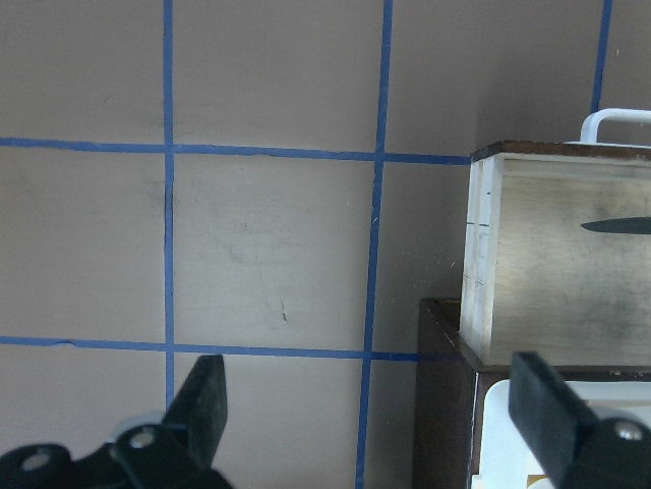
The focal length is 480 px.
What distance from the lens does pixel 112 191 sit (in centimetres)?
54.6

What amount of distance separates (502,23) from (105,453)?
0.563m

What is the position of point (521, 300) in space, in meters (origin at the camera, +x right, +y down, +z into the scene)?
(0.173, 0.052, 0.438)

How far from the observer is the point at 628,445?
9.2cm

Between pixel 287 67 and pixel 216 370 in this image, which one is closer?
pixel 216 370

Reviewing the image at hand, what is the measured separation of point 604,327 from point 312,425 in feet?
1.138

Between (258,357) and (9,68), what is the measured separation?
0.431 meters

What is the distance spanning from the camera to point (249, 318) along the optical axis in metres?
0.568

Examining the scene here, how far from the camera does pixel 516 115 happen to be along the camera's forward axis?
538 millimetres

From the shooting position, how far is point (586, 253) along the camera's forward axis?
0.435 meters

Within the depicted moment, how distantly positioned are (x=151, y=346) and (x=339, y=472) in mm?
280

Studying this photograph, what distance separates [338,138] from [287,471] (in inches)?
16.29

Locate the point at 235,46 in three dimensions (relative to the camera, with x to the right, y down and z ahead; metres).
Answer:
(-0.108, -0.217, 0.525)

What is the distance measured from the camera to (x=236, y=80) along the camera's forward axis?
20.88 inches

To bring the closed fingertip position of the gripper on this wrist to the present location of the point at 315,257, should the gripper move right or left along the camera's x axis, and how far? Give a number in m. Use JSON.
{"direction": "left", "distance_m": 0.032}

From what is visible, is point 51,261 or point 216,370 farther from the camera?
point 51,261

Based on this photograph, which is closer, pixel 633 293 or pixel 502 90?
pixel 633 293

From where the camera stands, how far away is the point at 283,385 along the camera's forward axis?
0.580 metres

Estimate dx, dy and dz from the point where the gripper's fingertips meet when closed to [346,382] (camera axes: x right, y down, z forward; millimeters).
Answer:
(4, 131, 421)

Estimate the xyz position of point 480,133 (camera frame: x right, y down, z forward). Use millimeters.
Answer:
(167, -124, 540)

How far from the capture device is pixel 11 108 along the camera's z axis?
53.2cm

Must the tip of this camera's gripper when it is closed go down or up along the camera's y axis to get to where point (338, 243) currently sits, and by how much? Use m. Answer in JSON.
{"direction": "up", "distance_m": 0.038}

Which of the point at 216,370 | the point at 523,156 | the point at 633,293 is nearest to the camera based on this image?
the point at 216,370

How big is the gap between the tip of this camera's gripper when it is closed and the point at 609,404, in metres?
0.260

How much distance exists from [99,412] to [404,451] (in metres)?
0.381

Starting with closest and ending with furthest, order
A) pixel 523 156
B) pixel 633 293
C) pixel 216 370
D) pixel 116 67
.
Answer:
pixel 216 370 < pixel 523 156 < pixel 633 293 < pixel 116 67

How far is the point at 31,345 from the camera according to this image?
1.877ft
